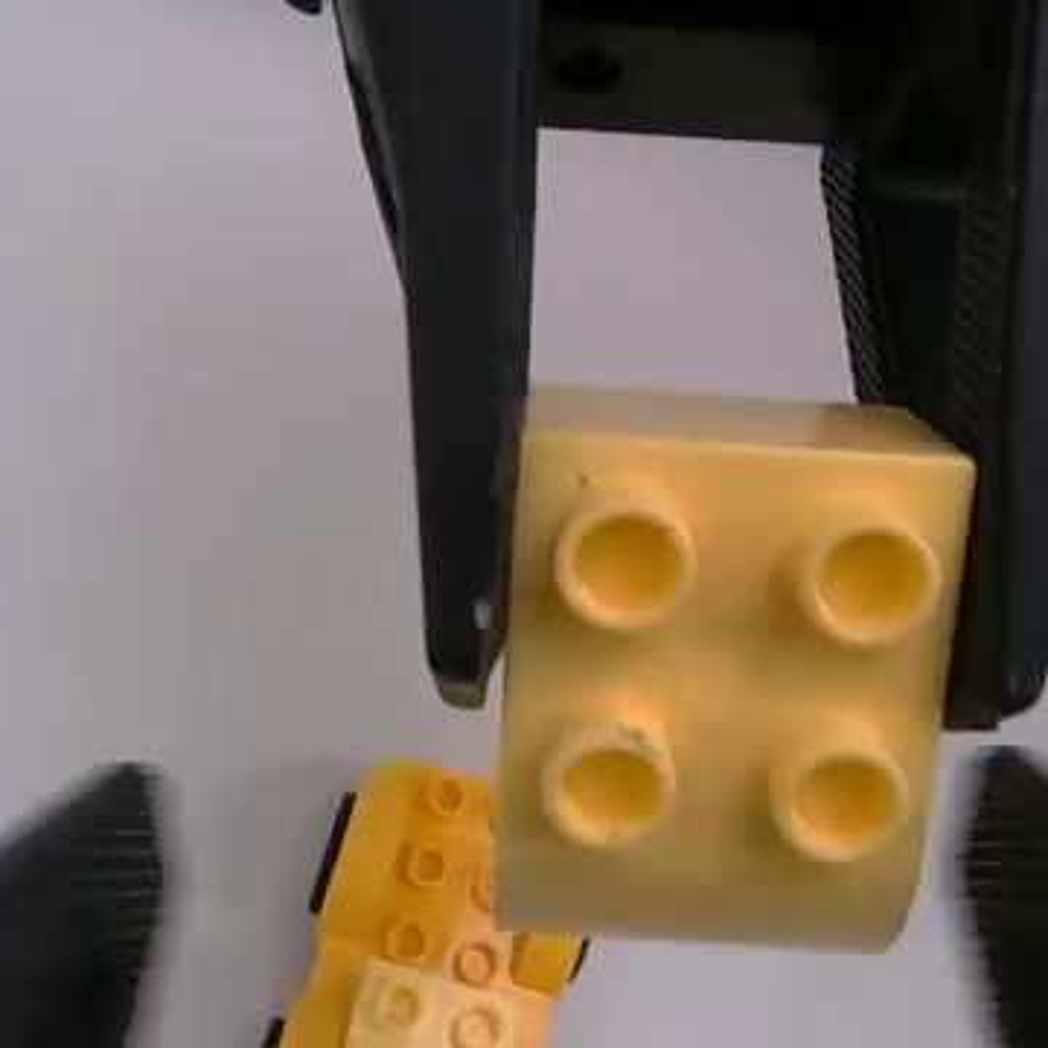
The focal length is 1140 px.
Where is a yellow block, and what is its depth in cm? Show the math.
Location: (740, 673)
Opposite edges: (709, 941), (752, 399)
Apparent size = sqrt((752 - 709)^2 + (941 - 399)^2) = 544 px
Actual size: about 4.2 cm
Distance = focal length * actual size / apparent size = 1140 * 4.2 / 544 = 8.8 cm
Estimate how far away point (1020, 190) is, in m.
0.08
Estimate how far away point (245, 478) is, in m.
0.32
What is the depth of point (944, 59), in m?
0.10
